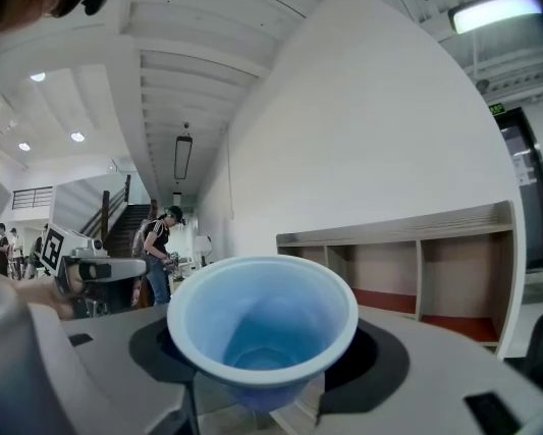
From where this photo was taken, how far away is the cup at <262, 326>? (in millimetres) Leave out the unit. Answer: 98
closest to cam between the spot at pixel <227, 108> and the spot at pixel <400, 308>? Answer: spot at pixel <400, 308>
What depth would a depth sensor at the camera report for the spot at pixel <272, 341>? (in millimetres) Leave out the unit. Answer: 99
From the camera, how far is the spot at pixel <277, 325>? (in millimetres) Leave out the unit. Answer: 98
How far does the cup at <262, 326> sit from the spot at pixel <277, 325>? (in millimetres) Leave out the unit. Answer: 12
